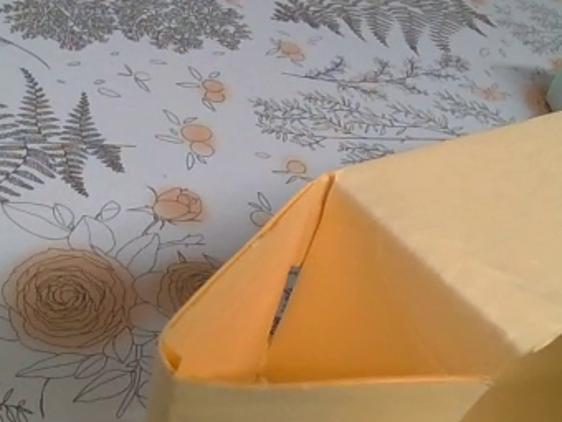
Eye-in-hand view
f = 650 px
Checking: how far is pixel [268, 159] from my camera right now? Roughly 268 mm from the viewpoint.
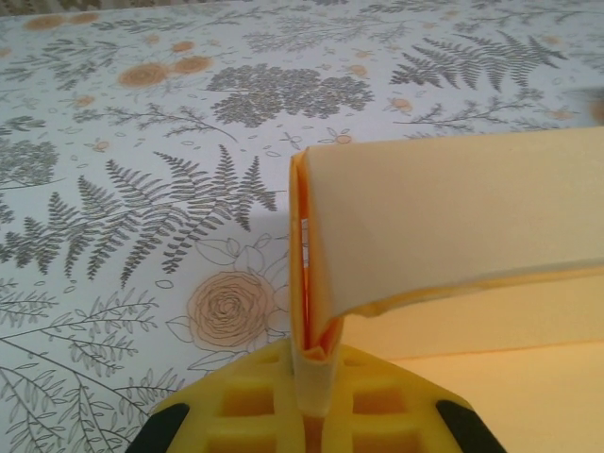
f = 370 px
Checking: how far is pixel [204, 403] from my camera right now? Roughly 63 mm from the viewpoint.
